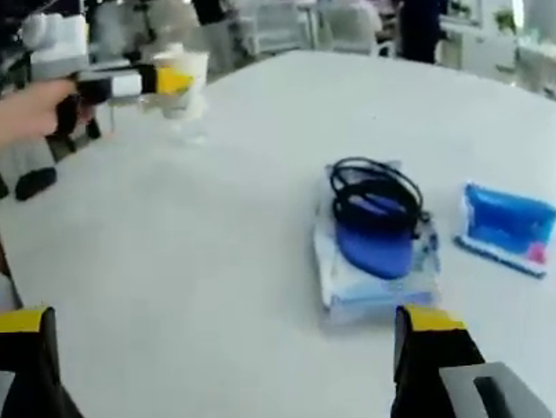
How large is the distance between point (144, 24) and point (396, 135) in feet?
16.917

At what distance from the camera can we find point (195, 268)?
27.2cm

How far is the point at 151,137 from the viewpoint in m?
0.525

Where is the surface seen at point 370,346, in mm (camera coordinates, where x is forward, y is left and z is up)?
(201, -75, -106)

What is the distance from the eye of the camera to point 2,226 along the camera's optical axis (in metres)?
0.325

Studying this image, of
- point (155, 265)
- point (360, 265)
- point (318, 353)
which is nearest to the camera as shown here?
point (318, 353)

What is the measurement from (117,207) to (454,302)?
408 millimetres

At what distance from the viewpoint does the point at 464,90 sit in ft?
2.073

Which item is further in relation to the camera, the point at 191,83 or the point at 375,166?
the point at 375,166

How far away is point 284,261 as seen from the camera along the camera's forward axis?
0.900 feet

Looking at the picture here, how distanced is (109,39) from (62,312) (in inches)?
206.81

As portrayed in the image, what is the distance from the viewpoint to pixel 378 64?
84.4 centimetres

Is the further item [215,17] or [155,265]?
[215,17]

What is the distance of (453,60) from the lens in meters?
2.320

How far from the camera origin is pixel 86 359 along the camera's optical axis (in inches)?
7.37

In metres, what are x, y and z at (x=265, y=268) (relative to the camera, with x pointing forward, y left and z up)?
(0.269, 0.010, -0.055)

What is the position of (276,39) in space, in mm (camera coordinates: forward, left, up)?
(2596, -46, 1691)

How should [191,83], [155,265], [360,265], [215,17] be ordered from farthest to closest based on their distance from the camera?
1. [215,17]
2. [191,83]
3. [155,265]
4. [360,265]

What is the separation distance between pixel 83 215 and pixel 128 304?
18.8 centimetres

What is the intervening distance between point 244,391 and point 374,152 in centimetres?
35.6

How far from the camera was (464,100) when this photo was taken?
0.575 m

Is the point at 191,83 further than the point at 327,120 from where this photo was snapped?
No

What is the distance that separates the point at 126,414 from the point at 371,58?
3.669 feet
